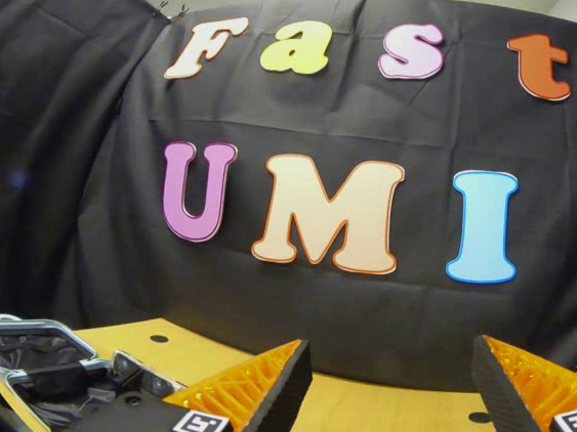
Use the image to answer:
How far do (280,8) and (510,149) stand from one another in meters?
1.00

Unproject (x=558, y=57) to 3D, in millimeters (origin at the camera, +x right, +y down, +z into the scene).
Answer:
(777, -565, 633)

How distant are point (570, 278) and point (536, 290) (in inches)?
4.24

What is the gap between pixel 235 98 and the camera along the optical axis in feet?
3.20

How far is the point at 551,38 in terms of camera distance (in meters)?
0.65

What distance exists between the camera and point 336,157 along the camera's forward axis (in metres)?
0.84

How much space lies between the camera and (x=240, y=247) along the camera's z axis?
0.90 m

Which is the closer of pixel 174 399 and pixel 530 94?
pixel 174 399

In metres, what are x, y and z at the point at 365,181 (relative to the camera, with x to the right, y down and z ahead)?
(0.195, -0.100, 0.816)

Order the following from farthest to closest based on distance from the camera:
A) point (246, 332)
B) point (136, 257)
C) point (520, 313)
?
1. point (136, 257)
2. point (246, 332)
3. point (520, 313)

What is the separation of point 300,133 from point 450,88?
1.467 ft

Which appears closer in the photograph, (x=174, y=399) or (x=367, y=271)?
(x=174, y=399)

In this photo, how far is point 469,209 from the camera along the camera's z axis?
707mm

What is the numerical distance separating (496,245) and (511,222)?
0.08 metres

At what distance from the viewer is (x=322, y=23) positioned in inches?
36.98

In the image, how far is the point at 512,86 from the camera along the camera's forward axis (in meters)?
0.69

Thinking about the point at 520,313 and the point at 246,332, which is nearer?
the point at 520,313

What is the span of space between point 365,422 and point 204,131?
0.99m

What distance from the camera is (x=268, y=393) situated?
11.2cm

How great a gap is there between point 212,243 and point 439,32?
99.7cm

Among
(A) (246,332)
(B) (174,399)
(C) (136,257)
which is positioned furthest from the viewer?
(C) (136,257)

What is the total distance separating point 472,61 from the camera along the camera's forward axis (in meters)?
0.75

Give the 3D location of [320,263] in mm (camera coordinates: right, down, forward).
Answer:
(78, 138, 833)
